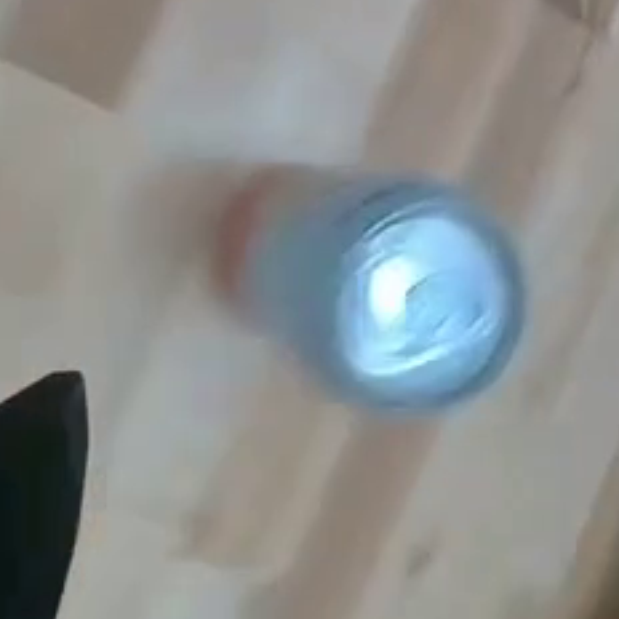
Is the breadth of the can @ <369, 268> smaller than 3 cm? (yes/no)
no
